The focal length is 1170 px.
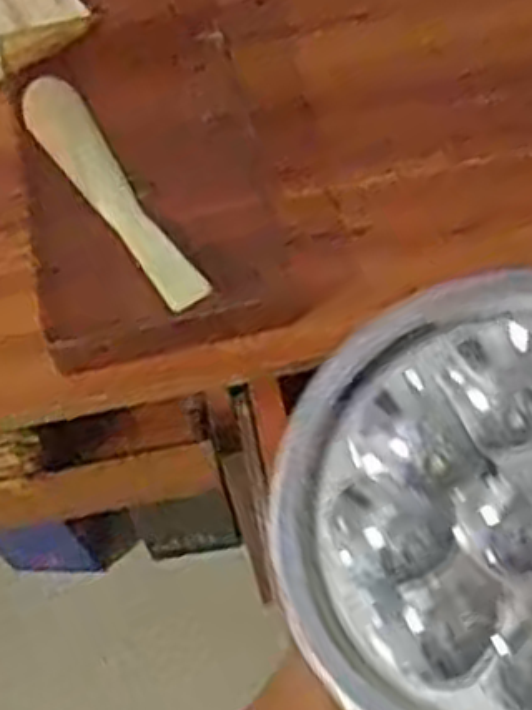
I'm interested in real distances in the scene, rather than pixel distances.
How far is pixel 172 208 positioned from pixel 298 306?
0.092 meters

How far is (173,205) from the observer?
26.01 inches

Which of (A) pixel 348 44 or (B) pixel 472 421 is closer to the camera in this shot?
(B) pixel 472 421

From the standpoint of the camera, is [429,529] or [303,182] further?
[303,182]

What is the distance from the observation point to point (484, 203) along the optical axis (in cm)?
66.3

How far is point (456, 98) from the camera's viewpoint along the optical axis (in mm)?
674

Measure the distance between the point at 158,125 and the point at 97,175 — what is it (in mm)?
47

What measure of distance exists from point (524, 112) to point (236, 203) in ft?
0.564

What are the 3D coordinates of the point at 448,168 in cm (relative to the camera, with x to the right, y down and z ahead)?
(10.3, -10.6, 66.8)

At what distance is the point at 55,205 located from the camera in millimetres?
661

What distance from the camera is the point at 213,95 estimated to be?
0.677 m

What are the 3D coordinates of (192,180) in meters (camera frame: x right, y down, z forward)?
(-0.042, -0.100, 0.664)

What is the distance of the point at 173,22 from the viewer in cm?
69.3

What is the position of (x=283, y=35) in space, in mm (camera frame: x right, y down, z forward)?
(10, -189, 687)

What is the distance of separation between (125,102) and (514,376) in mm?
539

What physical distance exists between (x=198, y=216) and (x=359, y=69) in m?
0.132

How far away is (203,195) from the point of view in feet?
2.167

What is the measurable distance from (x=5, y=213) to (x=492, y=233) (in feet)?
0.902

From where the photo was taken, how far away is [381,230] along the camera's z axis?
65.8 centimetres

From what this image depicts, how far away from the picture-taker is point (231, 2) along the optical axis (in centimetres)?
68.9

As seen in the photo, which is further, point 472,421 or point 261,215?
point 261,215
